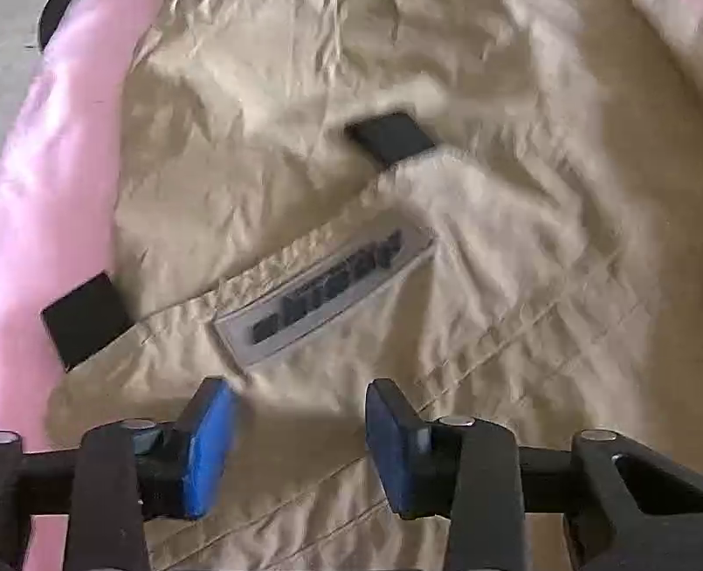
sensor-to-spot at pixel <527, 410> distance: 16 cm
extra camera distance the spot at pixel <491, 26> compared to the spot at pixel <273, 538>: 10 cm
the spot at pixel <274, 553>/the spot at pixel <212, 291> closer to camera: The spot at pixel <274, 553>
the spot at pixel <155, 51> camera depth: 25 cm
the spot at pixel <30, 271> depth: 20 cm
